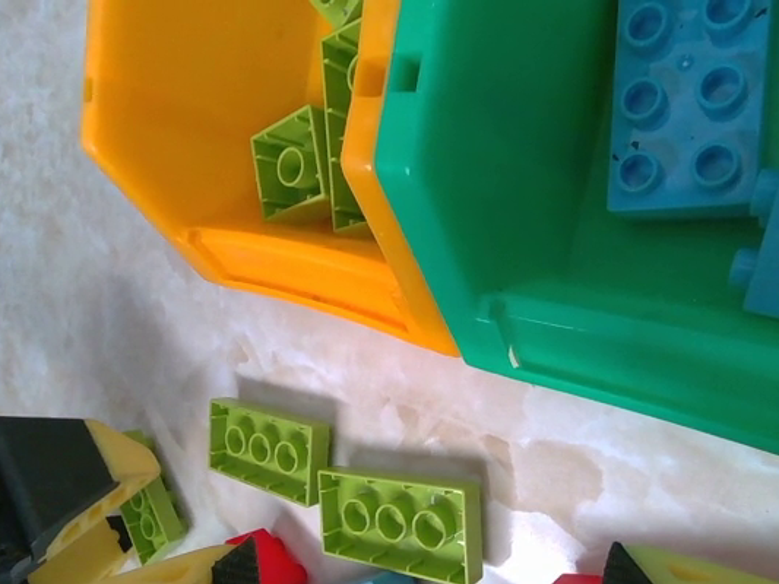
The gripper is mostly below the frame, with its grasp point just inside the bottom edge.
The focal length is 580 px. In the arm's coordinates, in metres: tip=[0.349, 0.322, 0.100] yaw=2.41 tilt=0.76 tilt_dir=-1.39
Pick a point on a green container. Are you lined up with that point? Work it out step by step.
Green container: pixel (513, 175)
Going straight down, the gripper lands at: (610, 475)
Offset right in the image ≈ -0.005 m
Offset up in the image ≈ 0.074 m
Image right, in the arm's axes = (cos(yaw), sin(yaw)) = (cos(2.41), sin(2.41)) = (-0.744, 0.668)
Image up, in the arm's axes = (-sin(yaw), cos(yaw)) = (-0.668, -0.744)
Move = offset right * image right + offset up * image up = -0.005 * (-0.744, 0.668) + 0.074 * (-0.668, -0.744) = (-0.046, -0.058) m
Target = tip + move = (0.349, 0.322) + (-0.046, -0.058) = (0.303, 0.264) m
Length of the move = sqrt((-0.046)^2 + (-0.058)^2) = 0.074 m
Lined up (within 0.02 m)? 0.074 >= 0.02, so no
